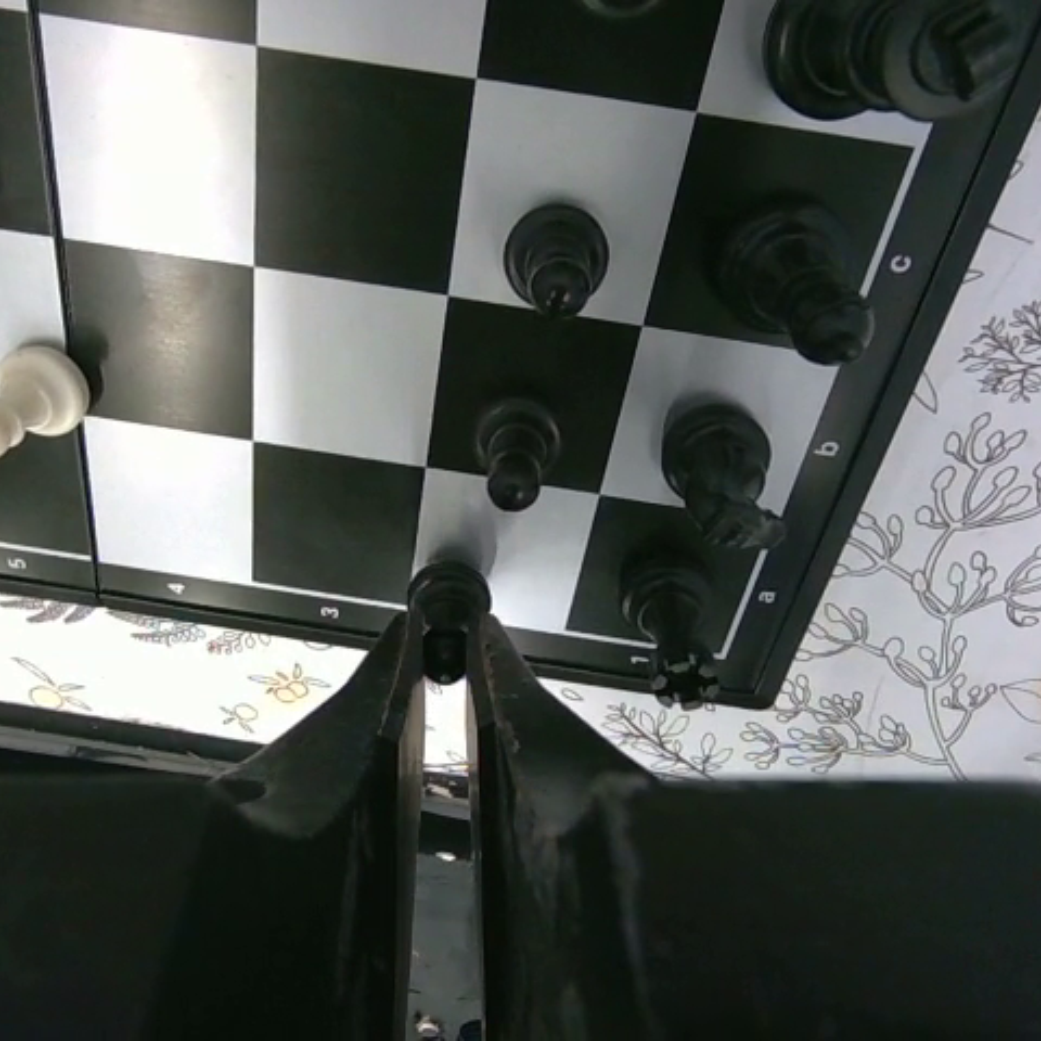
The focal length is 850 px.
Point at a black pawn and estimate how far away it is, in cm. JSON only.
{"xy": [517, 432], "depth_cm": 14.2}
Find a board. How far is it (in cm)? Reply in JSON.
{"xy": [252, 200], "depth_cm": 13.1}
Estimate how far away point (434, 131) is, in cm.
12.4
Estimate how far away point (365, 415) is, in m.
0.149
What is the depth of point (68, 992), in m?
0.031
